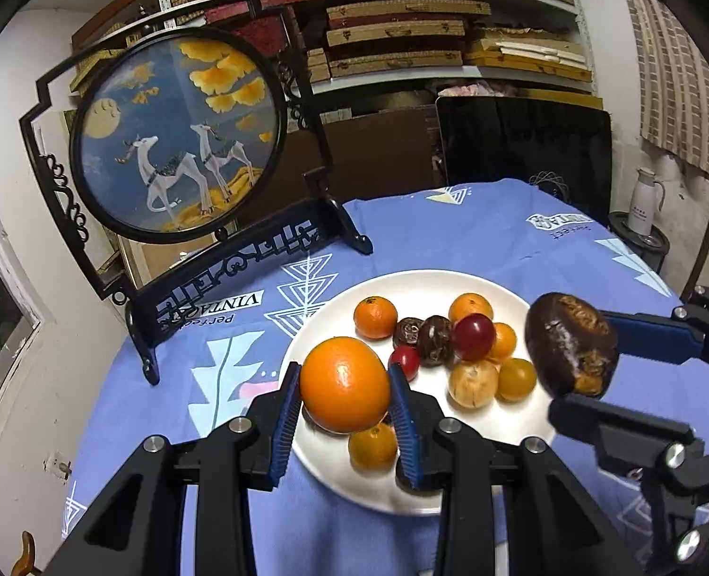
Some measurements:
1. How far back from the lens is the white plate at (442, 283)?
The white plate at (442, 283) sits about 31.9 cm away.
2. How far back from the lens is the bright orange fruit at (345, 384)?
The bright orange fruit at (345, 384) sits about 9.7 cm away.
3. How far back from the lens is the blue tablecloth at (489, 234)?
The blue tablecloth at (489, 234) sits about 42.4 cm away.
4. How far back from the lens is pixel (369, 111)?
Pixel (369, 111) sits about 101.4 cm away.
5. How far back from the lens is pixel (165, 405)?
Pixel (165, 405) sits about 27.9 cm away.
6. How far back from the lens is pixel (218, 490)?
Pixel (218, 490) sits about 4.9 cm away.
